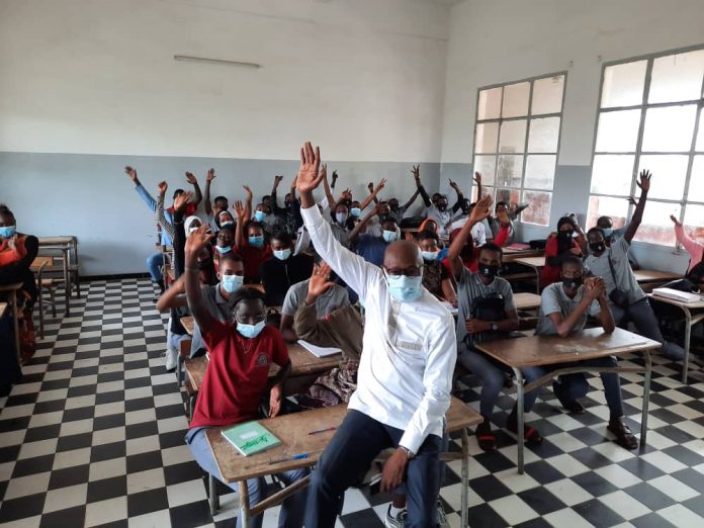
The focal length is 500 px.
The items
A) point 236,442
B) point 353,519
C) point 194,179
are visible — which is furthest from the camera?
point 194,179

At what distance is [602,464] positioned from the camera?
3090mm

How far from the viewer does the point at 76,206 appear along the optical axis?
7.36 metres

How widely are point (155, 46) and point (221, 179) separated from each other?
214cm

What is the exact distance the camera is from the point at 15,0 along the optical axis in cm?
660

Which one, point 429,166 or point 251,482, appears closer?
point 251,482

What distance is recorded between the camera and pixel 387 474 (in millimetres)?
1889

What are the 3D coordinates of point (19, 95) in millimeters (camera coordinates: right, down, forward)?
(-4512, -2287, 6801)

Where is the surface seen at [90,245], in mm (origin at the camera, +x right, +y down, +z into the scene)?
(-3952, -283, 7570)

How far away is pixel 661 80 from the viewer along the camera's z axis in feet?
19.3

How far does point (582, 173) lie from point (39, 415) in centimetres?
668

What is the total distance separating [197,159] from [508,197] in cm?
506

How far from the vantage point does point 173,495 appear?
2.71 meters

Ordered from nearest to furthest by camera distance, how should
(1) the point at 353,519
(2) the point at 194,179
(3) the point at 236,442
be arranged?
(3) the point at 236,442 → (1) the point at 353,519 → (2) the point at 194,179

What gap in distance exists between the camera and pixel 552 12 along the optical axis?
714 centimetres

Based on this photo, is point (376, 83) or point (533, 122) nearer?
point (533, 122)

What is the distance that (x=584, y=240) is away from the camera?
5.51m

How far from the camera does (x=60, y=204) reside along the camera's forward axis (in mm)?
7270

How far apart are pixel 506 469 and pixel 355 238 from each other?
3127 mm

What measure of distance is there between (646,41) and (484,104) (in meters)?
3.05

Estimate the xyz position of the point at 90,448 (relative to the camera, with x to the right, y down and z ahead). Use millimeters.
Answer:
(-1645, 1161, 3150)

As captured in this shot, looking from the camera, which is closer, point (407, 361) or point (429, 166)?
point (407, 361)

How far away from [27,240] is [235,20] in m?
5.14
